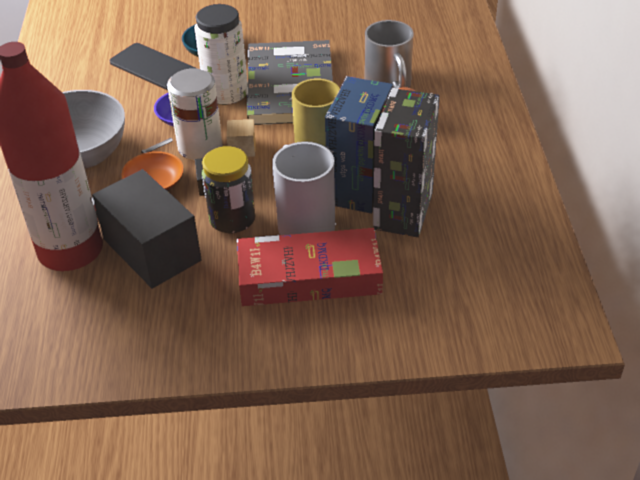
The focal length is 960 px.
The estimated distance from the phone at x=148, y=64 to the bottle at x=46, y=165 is 0.5 m.
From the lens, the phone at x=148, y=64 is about 1.6 m away.
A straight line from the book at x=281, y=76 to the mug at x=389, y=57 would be 0.2 m long.
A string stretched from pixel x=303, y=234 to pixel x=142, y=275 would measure 0.2 m.
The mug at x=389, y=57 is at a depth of 1.5 m.
